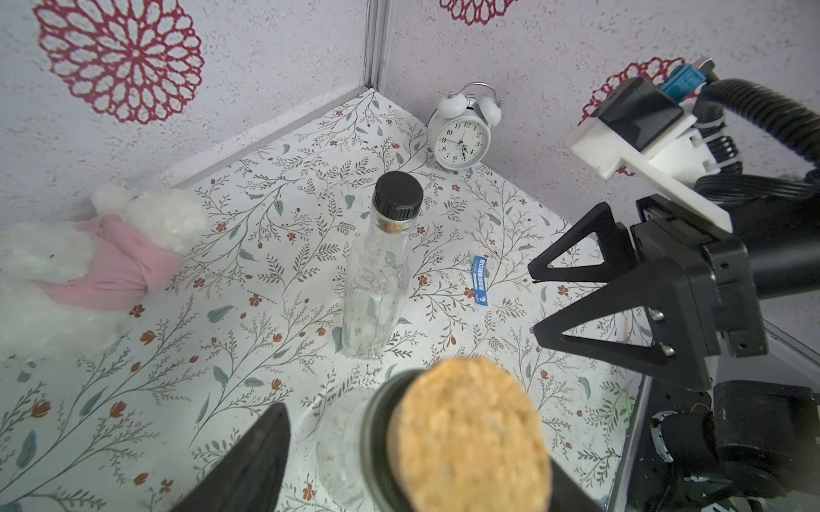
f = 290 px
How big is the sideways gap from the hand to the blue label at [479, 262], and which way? My estimate is 14.4 cm right.
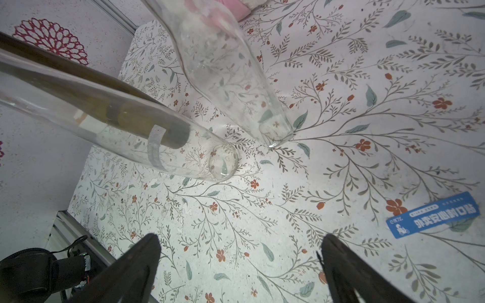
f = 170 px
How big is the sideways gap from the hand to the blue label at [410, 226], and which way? My estimate is 18.9 cm right.
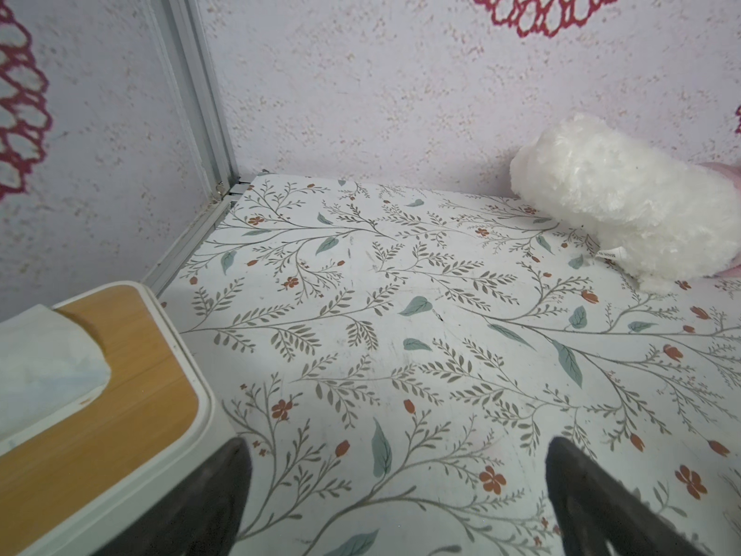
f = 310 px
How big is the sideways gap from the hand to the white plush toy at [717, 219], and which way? My estimate is 25.8 cm right.
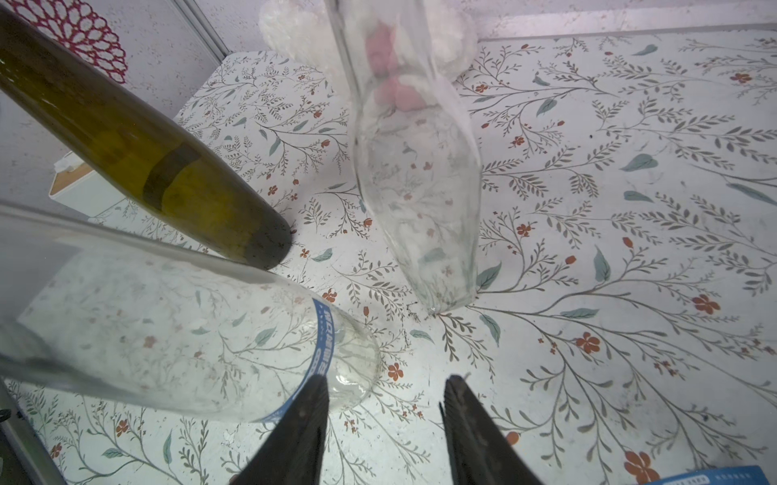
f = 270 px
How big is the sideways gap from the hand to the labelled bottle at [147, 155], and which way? My estimate is 19.1 cm left.
